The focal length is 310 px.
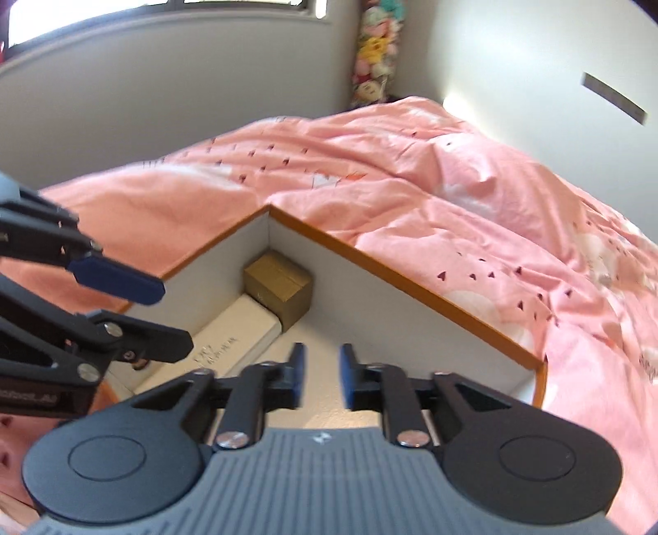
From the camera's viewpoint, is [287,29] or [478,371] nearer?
[478,371]

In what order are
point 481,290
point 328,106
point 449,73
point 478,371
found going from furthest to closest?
point 328,106 > point 449,73 > point 481,290 > point 478,371

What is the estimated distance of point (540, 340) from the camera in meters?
0.33

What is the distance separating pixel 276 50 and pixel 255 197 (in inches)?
56.34

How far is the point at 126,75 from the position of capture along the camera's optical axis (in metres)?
0.87

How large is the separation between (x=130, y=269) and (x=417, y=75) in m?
2.15

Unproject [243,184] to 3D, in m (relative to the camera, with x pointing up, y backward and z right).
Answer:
(0.144, -0.457, -0.128)

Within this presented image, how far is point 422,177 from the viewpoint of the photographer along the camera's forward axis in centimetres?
57.8

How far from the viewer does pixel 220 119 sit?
1361 mm

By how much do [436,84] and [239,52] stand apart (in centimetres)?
123.9

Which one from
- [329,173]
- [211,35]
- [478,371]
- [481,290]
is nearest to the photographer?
[478,371]

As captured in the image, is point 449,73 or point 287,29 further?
point 449,73

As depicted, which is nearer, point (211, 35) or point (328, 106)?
point (211, 35)

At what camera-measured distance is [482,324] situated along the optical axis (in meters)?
0.22

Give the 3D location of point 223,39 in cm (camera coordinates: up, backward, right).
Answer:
(111.7, -107.2, -48.2)

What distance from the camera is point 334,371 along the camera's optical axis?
30.6 cm

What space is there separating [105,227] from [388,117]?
82.4 cm

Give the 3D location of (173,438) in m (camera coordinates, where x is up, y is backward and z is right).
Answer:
(-0.034, -0.053, -0.032)

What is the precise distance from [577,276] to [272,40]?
1.66m

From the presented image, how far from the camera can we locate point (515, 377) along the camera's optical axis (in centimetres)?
22.1

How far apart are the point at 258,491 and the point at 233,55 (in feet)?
5.38

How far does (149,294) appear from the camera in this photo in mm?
152

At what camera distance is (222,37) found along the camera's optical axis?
1060 mm
